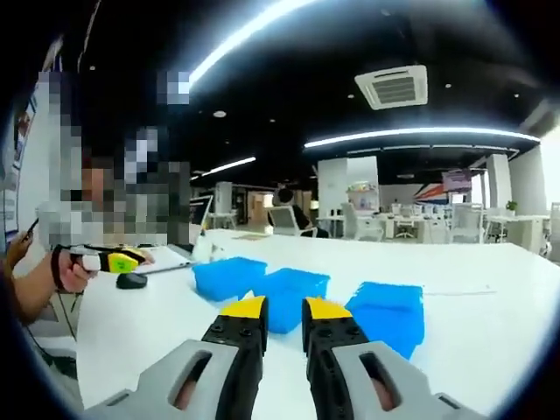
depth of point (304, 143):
427 cm
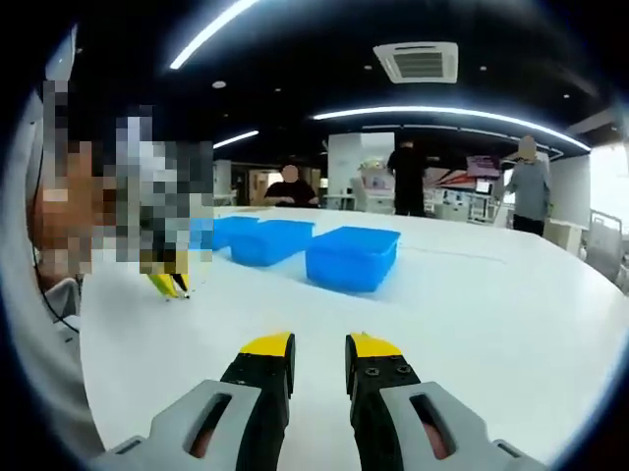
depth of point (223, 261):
38 cm
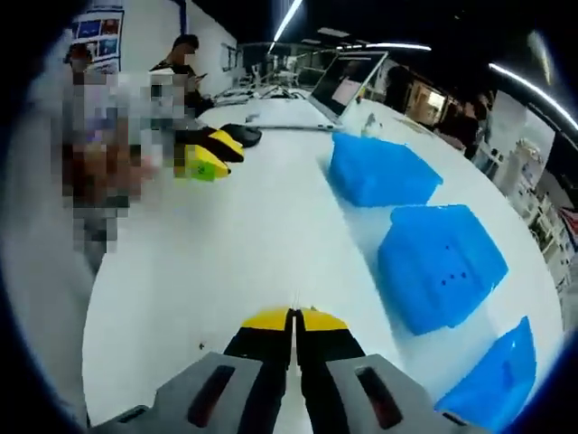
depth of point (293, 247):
19 cm
